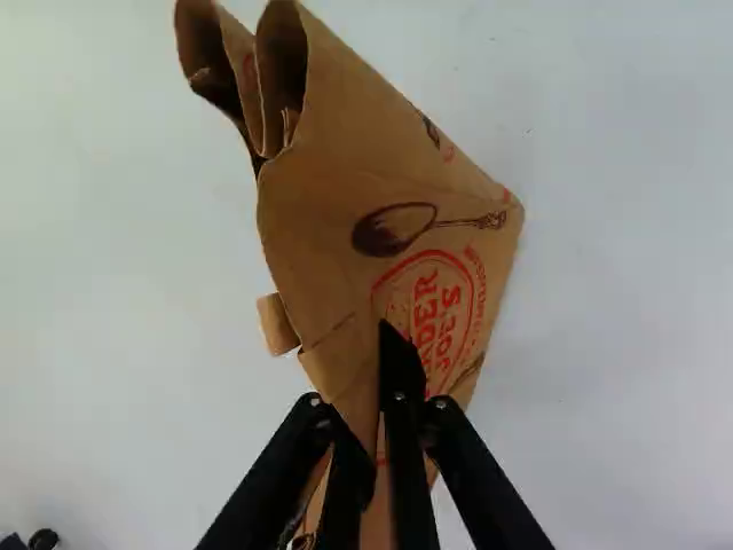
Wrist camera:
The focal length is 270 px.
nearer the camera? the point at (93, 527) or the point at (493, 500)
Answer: point at (493, 500)
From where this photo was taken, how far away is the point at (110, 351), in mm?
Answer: 624
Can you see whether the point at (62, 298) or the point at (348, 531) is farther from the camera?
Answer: point at (62, 298)
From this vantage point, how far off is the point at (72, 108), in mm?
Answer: 521
